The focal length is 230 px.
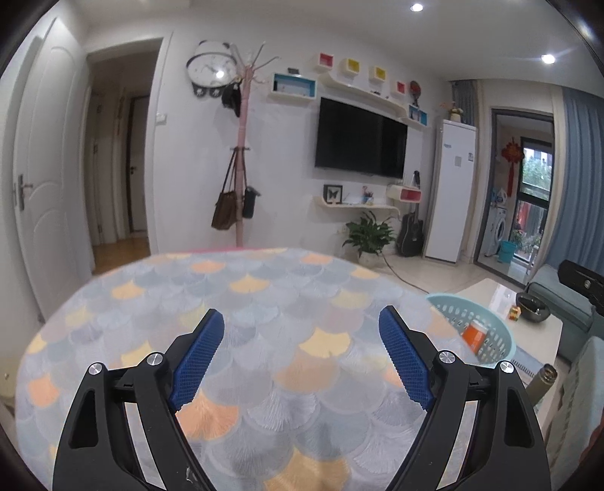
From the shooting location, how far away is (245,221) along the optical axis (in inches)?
69.42

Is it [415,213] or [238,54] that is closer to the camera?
[238,54]

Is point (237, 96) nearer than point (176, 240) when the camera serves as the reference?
Yes

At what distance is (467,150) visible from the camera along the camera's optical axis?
192.8cm

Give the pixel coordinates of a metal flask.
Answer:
[543,382]

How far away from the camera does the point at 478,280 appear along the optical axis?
2032 millimetres

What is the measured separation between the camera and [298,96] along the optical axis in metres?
1.51

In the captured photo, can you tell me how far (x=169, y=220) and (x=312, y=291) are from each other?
5.195ft

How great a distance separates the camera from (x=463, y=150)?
6.386ft

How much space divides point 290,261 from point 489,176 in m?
3.01

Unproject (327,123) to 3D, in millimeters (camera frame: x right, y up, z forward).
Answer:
(210, 1036, 1690)

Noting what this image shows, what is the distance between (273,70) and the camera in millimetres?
1401

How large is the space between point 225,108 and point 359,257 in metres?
1.73

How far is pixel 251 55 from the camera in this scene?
1118 millimetres

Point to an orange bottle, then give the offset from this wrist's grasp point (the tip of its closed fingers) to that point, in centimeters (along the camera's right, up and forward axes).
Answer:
[476,334], offset (38.7, -15.1, 25.1)

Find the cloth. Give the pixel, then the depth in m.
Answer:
(264, 302), 0.291 m

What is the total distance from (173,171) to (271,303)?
1.56 m

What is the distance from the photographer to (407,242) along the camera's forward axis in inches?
97.43

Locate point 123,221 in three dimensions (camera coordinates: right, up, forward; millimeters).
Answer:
(-2373, 384, 2406)

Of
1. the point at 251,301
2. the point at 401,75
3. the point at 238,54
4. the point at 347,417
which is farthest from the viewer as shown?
the point at 401,75

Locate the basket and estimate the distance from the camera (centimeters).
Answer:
(487,314), 40.6 centimeters
